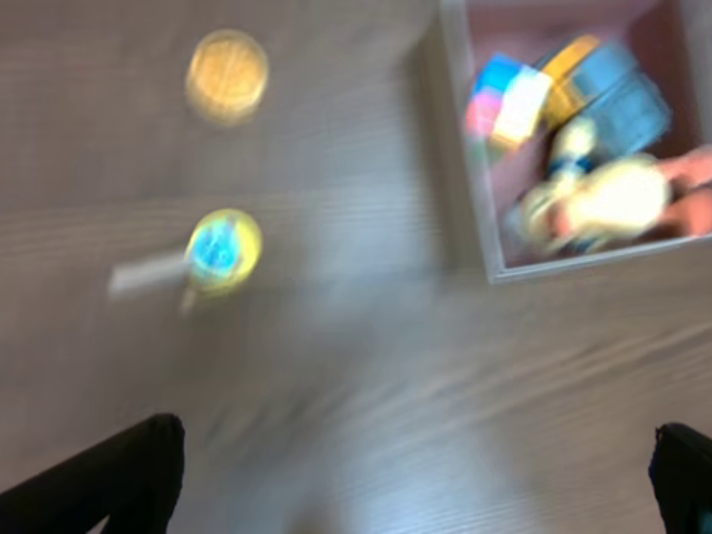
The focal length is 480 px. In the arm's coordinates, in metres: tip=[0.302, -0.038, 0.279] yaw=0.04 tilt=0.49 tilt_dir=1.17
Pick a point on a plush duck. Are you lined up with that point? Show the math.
Plush duck: at (591, 208)
Spot straight below the gripper: (335, 307)
Gap right in the picture ≈ 0.183 m
Gap up in the picture ≈ 0.077 m
Picture right, in the arm's axes = (cos(yaw), sin(yaw)) = (cos(0.04), sin(0.04)) = (0.999, 0.040)
Picture up, in the arm's axes = (-sin(yaw), cos(yaw)) = (-0.040, 0.999)
Move = gap right × picture right + gap up × picture up = 0.183 × (0.999, 0.040) + 0.077 × (-0.040, 0.999) = (0.180, 0.084) m
New position = tip + move = (0.302, -0.038) + (0.180, 0.084) = (0.482, 0.046) m
Length of the move = √(0.180² + 0.084²) = 0.199 m
Lined up (within 0.02 m)? 0.199 ≥ 0.02, so no
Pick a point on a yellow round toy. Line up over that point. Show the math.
Yellow round toy: at (226, 246)
Spot straight below the gripper: (335, 307)
Gap right in the picture ≈ -0.078 m
Gap up in the picture ≈ 0.045 m
Picture right, in the arm's axes = (cos(yaw), sin(yaw)) = (cos(0.04), sin(0.04)) = (0.999, 0.040)
Picture up, in the arm's axes = (-sin(yaw), cos(yaw)) = (-0.040, 0.999)
Move = gap right × picture right + gap up × picture up = -0.078 × (0.999, 0.040) + 0.045 × (-0.040, 0.999) = (-0.080, 0.042) m
New position = tip + move = (0.302, -0.038) + (-0.080, 0.042) = (0.222, 0.004) m
Length of the move = √((-0.080)² + 0.042²) = 0.090 m
Already lined up (within 0.02 m)? 0.090 ≥ 0.02, so no
